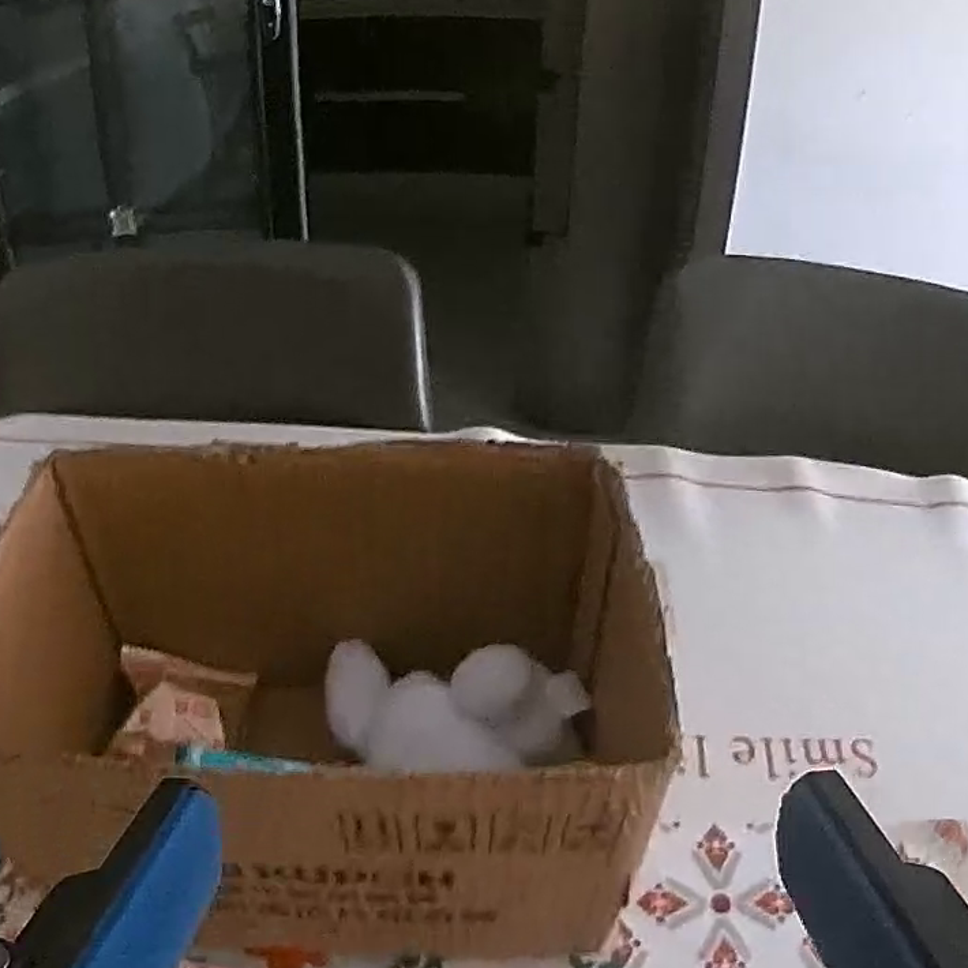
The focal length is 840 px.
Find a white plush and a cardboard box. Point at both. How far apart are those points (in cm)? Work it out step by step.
White plush: pixel (502, 712), depth: about 33.3 cm
Cardboard box: pixel (229, 558), depth: about 35.4 cm
Offset in the image plane: about 13.3 cm
Depth offset = 35.4 - 33.3 = 2.1 cm
Straight-line distance = sqrt(offset in the image plane^2 + depth offset^2) = sqrt(13.3^2 + 2.1^2) = 13.5 cm
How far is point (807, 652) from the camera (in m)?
0.45
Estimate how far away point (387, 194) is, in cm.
301.2
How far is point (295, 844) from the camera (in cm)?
23.9
